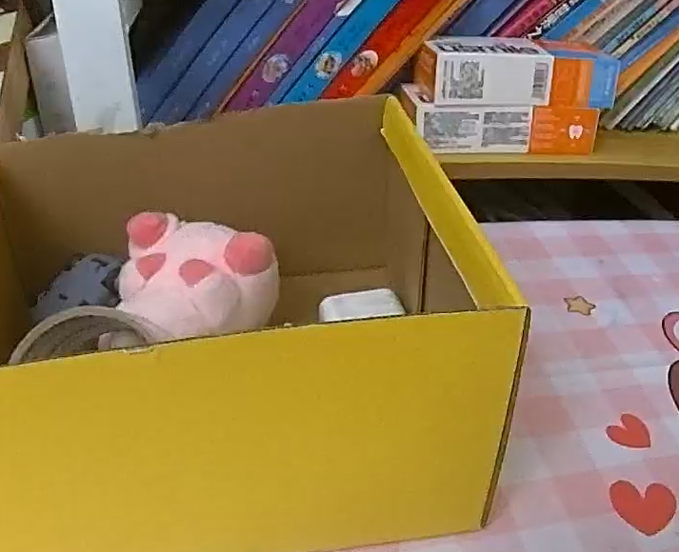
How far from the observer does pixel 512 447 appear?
0.326 meters

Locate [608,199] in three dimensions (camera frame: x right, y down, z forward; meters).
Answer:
(0.264, -0.085, 0.675)

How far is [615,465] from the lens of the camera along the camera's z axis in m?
0.316

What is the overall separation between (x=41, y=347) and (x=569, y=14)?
17.84 inches

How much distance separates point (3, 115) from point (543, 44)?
1.248ft

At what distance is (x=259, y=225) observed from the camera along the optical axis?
1.379 feet

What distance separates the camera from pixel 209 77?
0.513m

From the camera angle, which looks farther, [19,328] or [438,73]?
[438,73]

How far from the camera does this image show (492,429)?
250 millimetres

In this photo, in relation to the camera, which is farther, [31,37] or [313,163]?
[31,37]

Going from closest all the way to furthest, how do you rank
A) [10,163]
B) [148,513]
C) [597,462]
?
[148,513] → [597,462] → [10,163]

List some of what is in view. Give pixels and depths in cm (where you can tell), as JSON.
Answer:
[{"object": "yellow cardboard box", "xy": [187, 443], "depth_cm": 23.0}, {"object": "pink plush paw", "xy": [201, 276], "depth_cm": 32.8}, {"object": "small white block", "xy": [363, 306]}, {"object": "tape roll", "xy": [77, 338]}]

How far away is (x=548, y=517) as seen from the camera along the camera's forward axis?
11.47 inches

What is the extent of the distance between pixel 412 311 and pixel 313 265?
0.089 meters

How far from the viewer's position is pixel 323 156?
1.326 feet

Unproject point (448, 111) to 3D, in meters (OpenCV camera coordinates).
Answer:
(0.076, -0.119, 0.496)

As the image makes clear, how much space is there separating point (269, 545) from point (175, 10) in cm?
39.8

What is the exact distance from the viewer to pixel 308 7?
1.633 feet
